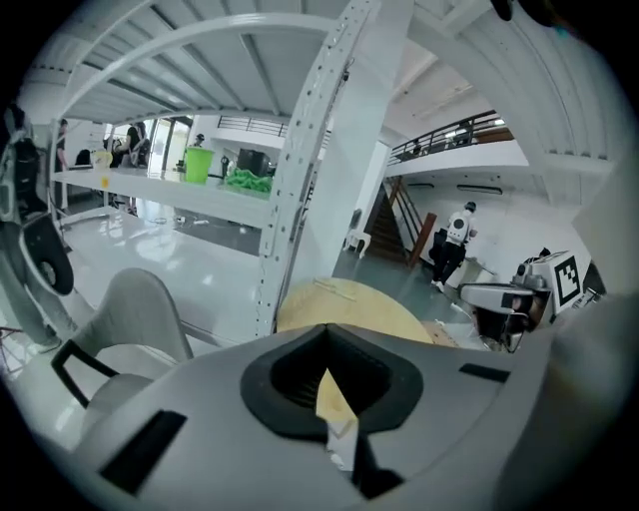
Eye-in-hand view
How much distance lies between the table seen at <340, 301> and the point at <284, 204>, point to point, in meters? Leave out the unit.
0.45

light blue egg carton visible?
no

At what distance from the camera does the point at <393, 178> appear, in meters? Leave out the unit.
5.06

